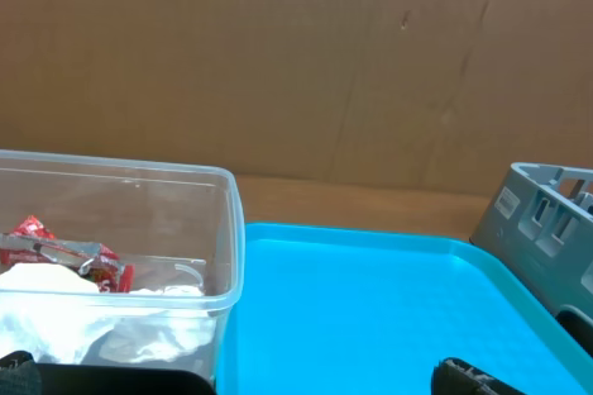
Right or left: which way to slide the gripper toward the red snack wrapper at (29,244)?

left

Please estimate how far the red snack wrapper at (29,244) lies ahead of the gripper tips along its pointing axis.

about 9.1 inches

